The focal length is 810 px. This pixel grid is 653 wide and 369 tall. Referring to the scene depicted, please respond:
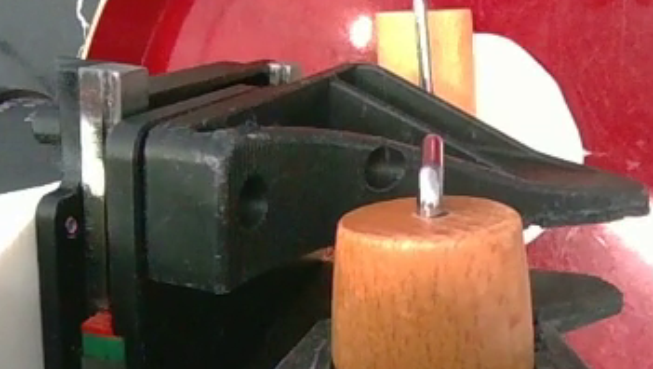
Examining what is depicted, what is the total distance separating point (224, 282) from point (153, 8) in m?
0.267

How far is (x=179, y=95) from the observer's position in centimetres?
14.9

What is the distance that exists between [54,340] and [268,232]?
0.115 ft

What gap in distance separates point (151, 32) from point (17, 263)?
267 mm

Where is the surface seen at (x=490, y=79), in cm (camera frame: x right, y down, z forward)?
(5.9, -3.8, 28.8)

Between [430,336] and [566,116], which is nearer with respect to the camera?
[430,336]

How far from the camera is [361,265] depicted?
11.4 cm

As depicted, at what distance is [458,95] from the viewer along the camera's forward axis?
0.686 ft

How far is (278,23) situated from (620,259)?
0.165 meters

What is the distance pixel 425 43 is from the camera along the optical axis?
0.675ft

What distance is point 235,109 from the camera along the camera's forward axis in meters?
0.139

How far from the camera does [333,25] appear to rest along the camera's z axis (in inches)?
12.68

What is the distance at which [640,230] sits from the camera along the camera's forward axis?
266mm

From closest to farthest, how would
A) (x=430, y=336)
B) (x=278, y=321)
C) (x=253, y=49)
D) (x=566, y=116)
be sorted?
(x=430, y=336)
(x=278, y=321)
(x=566, y=116)
(x=253, y=49)

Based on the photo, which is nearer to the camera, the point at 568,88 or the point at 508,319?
the point at 508,319

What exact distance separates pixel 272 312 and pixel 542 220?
0.061 m

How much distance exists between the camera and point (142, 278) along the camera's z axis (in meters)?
0.124

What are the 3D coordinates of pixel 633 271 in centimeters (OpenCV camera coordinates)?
(10.7, 3.0, 26.9)

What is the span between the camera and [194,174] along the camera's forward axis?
0.382 feet

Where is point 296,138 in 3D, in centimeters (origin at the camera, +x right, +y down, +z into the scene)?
(-0.4, -0.7, 12.8)

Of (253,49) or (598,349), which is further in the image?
(253,49)

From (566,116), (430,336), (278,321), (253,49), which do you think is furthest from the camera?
(253,49)

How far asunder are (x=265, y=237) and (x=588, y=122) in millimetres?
179
